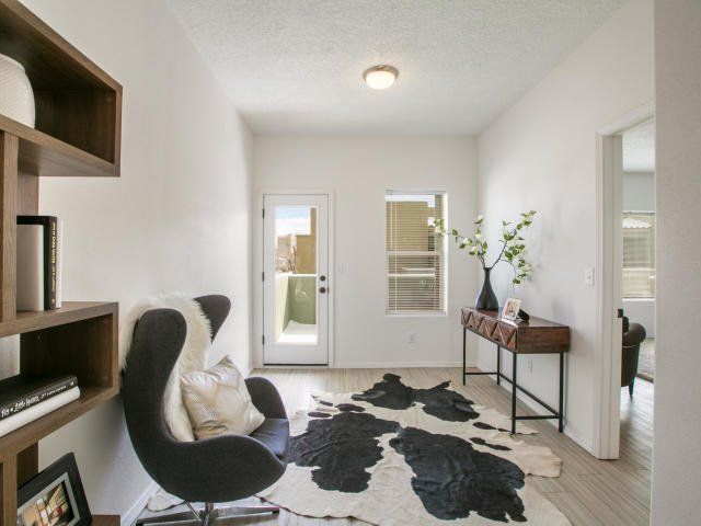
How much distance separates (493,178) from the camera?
13.7 ft

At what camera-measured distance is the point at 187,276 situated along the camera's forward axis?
246 cm

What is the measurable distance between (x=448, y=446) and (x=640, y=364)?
12.0 ft

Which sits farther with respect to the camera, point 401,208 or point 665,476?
point 401,208

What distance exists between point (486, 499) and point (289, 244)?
3172 mm

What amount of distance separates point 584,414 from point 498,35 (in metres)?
2.55

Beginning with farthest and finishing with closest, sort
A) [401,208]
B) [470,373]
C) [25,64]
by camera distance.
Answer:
[401,208] → [470,373] → [25,64]

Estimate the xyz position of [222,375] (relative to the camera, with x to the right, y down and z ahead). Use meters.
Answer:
(-0.63, 0.55, 1.90)

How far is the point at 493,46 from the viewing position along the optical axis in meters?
2.66

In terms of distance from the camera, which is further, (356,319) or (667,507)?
(356,319)

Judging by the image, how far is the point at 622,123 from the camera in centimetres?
233

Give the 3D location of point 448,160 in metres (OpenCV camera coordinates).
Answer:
(1.14, -1.20, 4.60)

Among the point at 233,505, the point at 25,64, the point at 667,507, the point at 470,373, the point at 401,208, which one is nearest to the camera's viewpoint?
the point at 25,64

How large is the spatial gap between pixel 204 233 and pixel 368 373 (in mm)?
2447

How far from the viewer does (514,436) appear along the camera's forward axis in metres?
2.80

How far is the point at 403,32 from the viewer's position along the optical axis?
247 cm

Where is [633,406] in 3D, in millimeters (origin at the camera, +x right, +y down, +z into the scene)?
(2420, 1222, 3410)

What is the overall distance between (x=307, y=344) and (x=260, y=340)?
545mm

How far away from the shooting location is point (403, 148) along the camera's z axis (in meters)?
4.57

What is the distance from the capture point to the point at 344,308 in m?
4.54

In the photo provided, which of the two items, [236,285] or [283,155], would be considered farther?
[283,155]

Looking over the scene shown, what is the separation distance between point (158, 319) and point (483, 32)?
2.50 metres

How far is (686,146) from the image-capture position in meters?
1.29
